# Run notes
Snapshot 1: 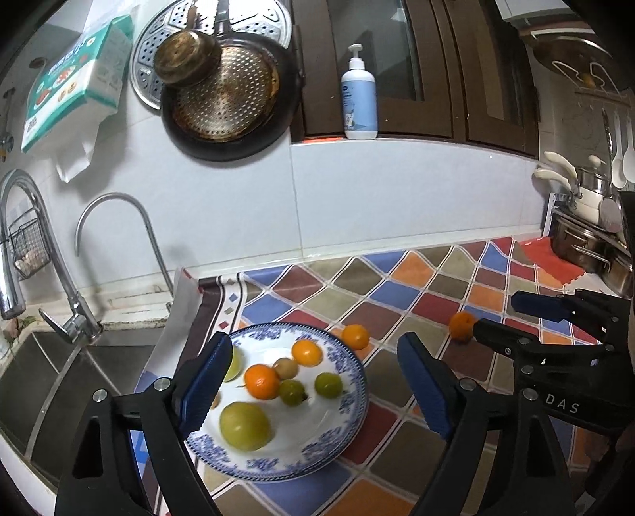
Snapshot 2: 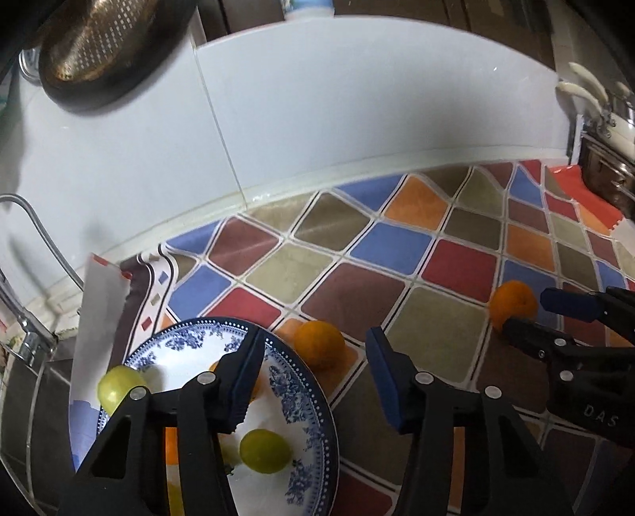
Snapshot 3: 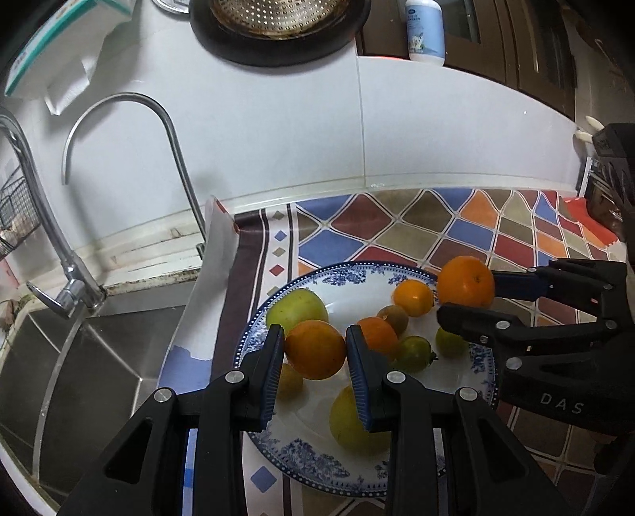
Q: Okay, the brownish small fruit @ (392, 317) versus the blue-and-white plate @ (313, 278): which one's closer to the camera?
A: the brownish small fruit
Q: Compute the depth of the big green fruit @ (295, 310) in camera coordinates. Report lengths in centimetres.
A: 17.7 cm
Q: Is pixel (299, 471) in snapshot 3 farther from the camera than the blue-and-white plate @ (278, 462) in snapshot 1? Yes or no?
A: no
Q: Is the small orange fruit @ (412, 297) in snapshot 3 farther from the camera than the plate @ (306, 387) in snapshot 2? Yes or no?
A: yes
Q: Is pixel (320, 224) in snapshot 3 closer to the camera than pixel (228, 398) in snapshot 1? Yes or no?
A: no
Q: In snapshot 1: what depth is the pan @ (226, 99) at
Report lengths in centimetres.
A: 27.0 cm
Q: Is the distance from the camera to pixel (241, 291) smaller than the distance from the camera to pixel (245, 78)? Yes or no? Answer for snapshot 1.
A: no
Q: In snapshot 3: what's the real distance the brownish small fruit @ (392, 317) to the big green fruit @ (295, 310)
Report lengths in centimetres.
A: 7.8 cm
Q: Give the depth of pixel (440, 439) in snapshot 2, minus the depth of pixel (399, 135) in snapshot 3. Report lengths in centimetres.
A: -25.9 cm
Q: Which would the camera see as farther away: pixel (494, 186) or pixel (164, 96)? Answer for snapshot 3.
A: pixel (494, 186)
